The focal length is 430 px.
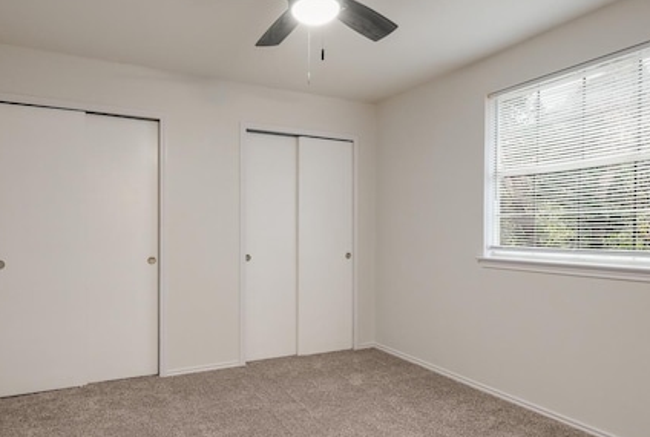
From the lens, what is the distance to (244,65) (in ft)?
10.9

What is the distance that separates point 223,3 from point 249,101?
54.4 inches

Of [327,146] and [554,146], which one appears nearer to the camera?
[554,146]

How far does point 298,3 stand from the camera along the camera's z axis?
186 centimetres

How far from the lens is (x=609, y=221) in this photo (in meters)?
2.71

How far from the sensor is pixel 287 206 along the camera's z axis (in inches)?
159

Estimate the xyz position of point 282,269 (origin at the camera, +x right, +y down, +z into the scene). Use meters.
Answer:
(-0.41, 0.48, 3.98)

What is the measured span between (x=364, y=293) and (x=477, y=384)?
1404 millimetres

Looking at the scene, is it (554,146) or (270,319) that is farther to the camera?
(270,319)

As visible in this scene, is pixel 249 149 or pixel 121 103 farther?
pixel 249 149

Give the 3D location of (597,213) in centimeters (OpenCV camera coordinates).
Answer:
(161, -2, 277)

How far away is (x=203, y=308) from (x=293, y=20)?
2.37m

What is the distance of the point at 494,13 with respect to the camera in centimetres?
268

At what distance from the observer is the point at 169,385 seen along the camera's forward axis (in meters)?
3.09

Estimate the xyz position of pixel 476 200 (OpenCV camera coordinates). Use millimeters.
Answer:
(1130, -131, 3425)

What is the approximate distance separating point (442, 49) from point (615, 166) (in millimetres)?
1327

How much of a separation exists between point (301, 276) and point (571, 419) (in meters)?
2.28

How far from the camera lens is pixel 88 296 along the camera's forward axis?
3.04m

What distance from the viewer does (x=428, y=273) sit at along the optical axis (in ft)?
12.6

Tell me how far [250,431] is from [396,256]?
2.26m

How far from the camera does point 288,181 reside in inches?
159
